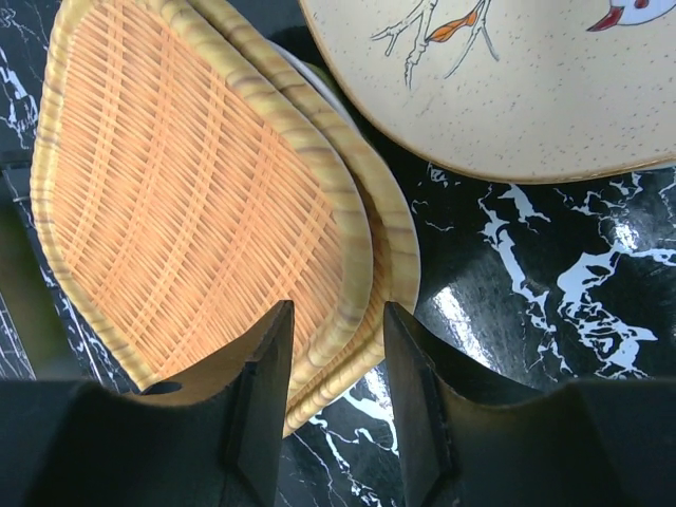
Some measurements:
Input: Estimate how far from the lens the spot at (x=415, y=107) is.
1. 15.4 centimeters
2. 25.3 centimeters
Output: 1. 15.4 centimeters
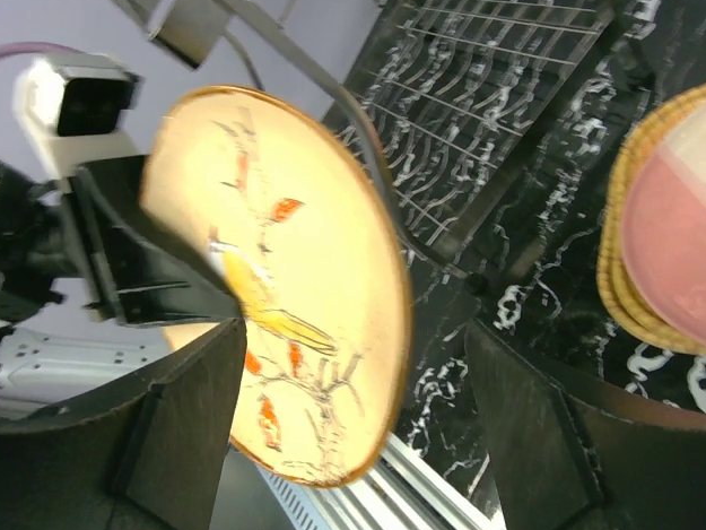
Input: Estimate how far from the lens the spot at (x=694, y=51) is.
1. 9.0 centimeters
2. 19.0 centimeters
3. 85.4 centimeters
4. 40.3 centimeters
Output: 4. 40.3 centimeters
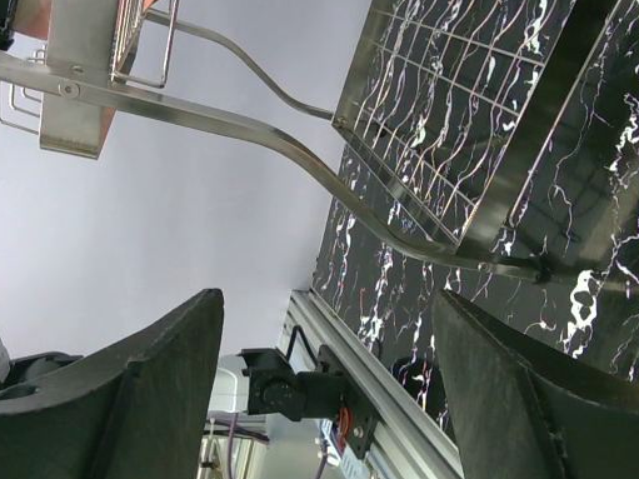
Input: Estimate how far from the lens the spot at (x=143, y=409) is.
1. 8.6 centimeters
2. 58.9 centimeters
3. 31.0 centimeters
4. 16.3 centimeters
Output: 1. 8.6 centimeters
